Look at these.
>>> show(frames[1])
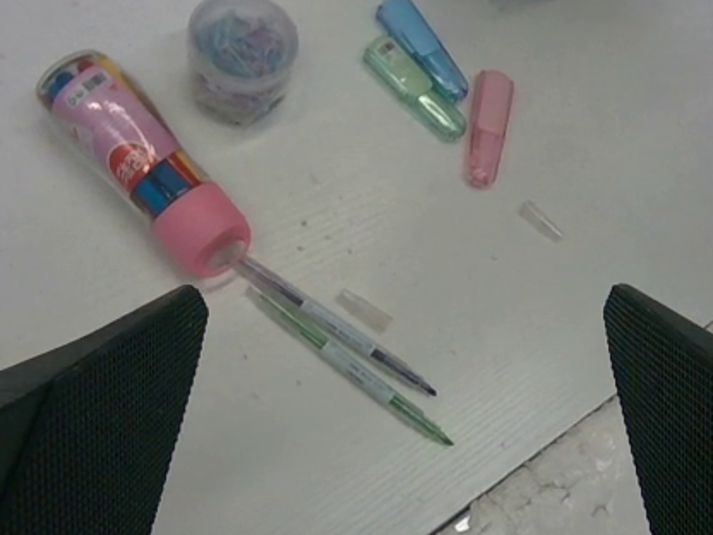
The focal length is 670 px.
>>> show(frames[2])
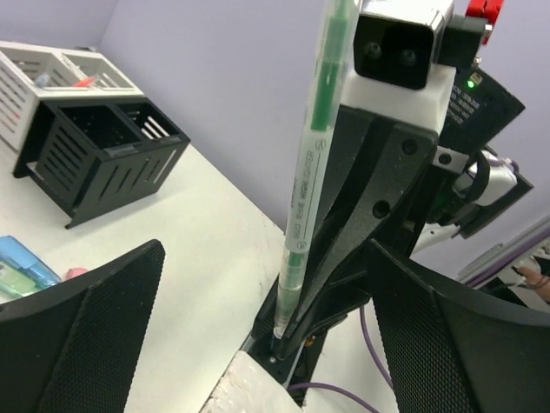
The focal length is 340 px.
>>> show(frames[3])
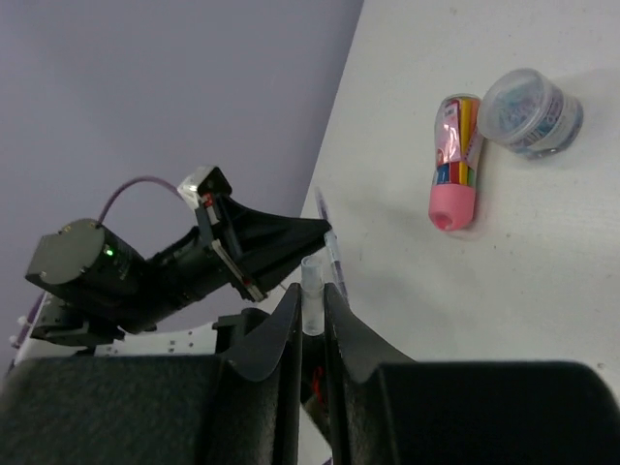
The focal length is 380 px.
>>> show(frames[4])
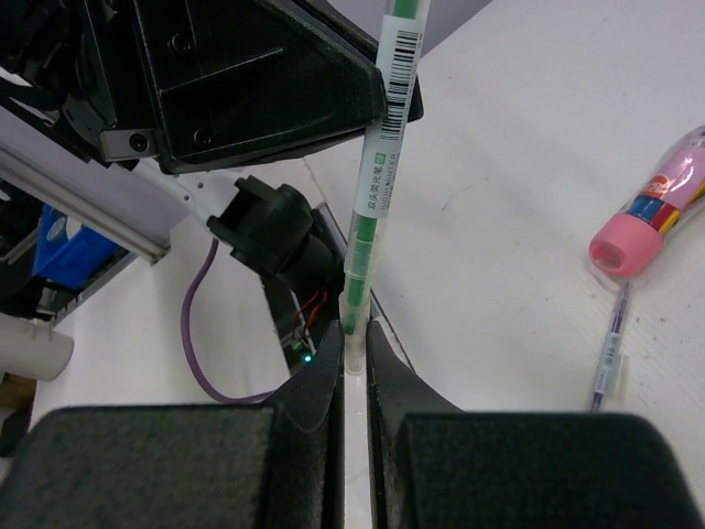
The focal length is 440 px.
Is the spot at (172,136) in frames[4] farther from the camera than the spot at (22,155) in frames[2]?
Nope.
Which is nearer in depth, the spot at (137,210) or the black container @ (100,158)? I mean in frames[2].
The black container @ (100,158).
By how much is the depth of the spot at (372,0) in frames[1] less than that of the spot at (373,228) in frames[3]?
7.2 centimeters.
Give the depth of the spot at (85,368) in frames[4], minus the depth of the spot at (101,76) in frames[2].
11.8 centimeters.
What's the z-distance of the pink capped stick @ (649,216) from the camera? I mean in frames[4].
32.5 centimeters.
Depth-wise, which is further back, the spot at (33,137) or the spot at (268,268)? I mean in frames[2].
The spot at (268,268).
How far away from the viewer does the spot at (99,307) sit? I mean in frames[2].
9.8 centimeters.
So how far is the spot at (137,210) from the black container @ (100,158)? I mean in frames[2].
17.3 centimeters.
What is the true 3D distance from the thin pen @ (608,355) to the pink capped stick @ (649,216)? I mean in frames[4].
11.0 centimeters.
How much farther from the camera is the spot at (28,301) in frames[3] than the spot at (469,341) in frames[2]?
57.7 centimeters.
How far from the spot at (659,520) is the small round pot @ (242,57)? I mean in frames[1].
32.1 centimeters.
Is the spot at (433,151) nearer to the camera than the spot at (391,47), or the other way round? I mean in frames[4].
The spot at (391,47).
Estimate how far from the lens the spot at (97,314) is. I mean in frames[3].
31.4 centimeters.
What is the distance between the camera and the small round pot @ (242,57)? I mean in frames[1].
36.8 centimeters.
